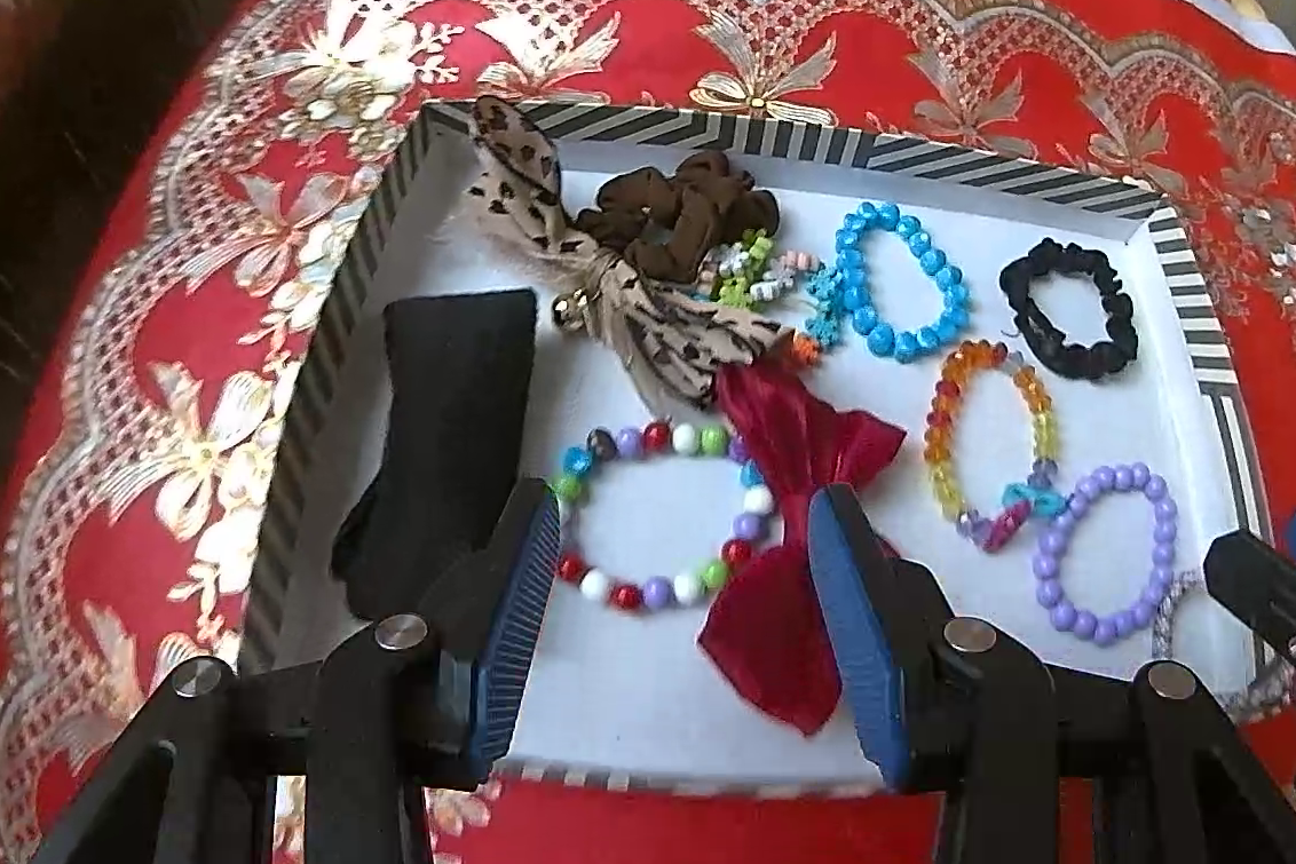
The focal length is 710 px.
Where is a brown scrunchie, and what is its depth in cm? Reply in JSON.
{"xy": [704, 204], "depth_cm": 24.2}
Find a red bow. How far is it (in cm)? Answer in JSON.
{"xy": [761, 633], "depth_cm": 16.5}
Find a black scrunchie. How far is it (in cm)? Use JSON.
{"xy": [1067, 358], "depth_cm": 24.5}
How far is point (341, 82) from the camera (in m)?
0.319
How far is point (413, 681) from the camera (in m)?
0.071
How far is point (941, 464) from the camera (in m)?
0.226
